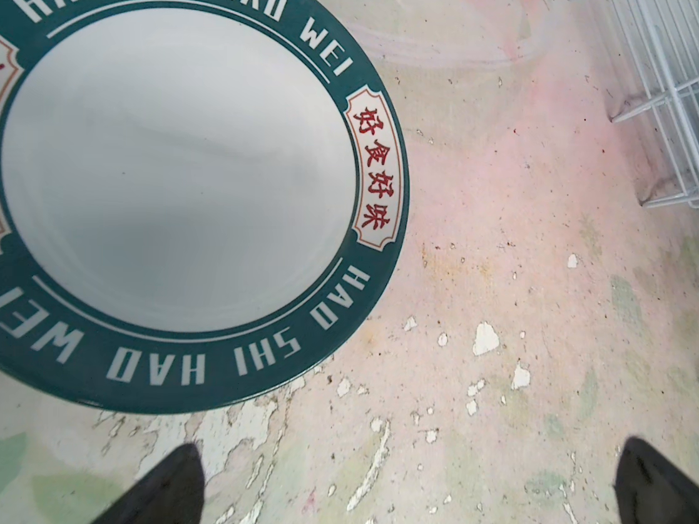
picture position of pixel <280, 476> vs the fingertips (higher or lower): lower
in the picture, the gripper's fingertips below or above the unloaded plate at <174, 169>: below
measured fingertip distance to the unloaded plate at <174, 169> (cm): 14.6
